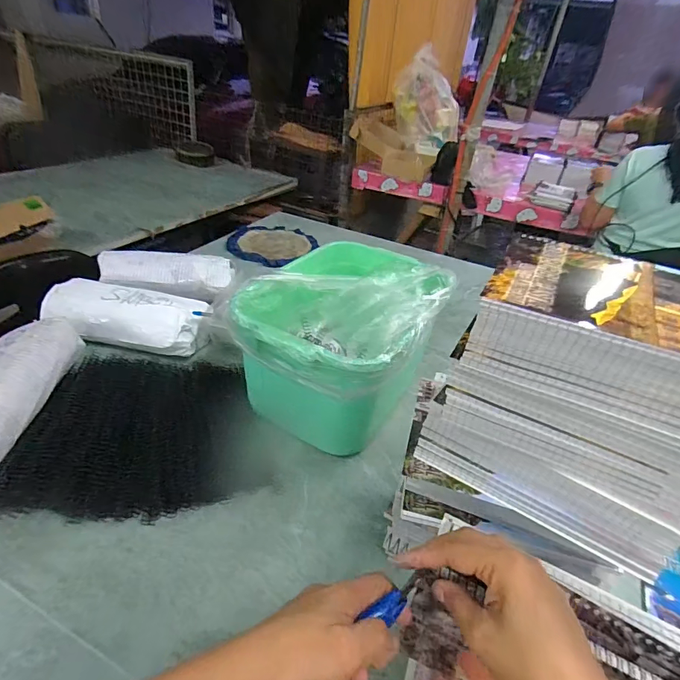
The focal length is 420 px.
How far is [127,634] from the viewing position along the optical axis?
40.5cm

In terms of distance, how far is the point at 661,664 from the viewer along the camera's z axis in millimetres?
279

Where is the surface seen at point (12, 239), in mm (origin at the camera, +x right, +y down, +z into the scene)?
(-1009, -309, 1301)

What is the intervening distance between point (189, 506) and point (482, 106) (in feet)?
6.37

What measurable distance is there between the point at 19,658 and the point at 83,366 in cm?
36.1

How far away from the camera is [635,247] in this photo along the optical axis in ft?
5.43

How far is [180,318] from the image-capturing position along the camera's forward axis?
71.6 cm

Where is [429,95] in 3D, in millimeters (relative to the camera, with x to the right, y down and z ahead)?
(536, -1458, 2524)

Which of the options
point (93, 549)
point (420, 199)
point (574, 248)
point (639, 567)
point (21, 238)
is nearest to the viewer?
point (639, 567)

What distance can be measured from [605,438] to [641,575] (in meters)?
0.12

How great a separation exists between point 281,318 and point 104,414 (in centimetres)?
30.2

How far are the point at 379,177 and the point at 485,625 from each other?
226.9 cm

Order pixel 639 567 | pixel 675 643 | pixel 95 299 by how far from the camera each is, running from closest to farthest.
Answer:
pixel 675 643 < pixel 639 567 < pixel 95 299

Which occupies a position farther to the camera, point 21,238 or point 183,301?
point 21,238

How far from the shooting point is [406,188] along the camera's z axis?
2198 millimetres

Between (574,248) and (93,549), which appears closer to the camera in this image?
(574,248)

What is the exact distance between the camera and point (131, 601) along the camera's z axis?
1.383 ft

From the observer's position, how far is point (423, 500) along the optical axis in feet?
1.37

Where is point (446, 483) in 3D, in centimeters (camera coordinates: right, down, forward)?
(9.3, 12.6, 37.2)

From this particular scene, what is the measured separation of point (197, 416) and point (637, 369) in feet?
1.69

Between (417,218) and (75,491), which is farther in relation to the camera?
(417,218)

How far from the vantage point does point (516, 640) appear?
0.764 ft

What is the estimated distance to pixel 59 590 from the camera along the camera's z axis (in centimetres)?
41.8
